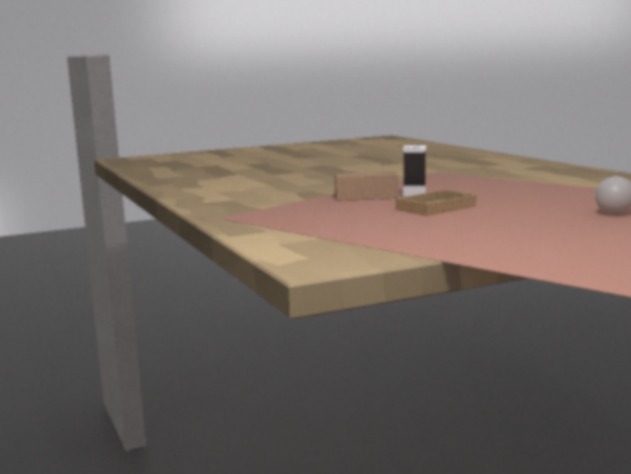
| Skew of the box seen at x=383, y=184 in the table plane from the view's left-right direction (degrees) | 4 |
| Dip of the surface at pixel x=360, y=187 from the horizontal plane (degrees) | 90 |
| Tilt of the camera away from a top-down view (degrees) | 77 |
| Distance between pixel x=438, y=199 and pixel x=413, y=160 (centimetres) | 5.5 |
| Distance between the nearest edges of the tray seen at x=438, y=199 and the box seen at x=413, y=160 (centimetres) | 1.9 |
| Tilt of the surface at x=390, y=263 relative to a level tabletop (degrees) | 2 |
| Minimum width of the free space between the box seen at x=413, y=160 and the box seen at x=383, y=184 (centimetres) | 0.6 |
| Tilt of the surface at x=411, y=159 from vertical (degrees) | 0 |
